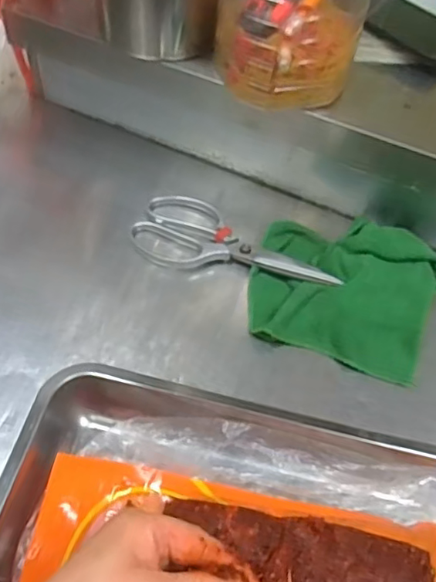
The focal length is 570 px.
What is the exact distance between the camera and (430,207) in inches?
25.09

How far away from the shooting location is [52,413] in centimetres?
44.3

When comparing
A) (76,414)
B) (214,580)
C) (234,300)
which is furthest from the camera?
(234,300)

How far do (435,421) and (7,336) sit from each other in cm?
39.7

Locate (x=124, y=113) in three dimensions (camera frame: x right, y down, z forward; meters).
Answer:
(-0.115, -0.218, 0.698)

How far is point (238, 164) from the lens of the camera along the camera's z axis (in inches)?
26.77

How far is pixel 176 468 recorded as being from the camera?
0.449 metres

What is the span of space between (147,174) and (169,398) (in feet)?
1.004

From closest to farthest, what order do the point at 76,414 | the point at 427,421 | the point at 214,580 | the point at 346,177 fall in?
the point at 214,580
the point at 76,414
the point at 427,421
the point at 346,177

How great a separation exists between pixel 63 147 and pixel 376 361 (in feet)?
1.463

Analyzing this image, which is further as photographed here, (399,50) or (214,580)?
(399,50)

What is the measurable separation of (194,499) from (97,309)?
0.207 m

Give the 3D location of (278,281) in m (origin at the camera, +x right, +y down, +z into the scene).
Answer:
(0.061, -0.010, 0.580)

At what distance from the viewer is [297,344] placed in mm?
545

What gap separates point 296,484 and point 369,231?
29.0 cm

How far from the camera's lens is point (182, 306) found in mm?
560

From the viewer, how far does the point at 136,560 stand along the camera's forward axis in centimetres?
28.3

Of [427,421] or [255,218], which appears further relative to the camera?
[255,218]

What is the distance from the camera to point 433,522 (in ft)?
1.496

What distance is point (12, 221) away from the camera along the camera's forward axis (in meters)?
0.591

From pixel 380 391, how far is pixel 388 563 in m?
0.156

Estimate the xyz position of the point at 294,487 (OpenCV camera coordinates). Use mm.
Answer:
(61, 156, 451)
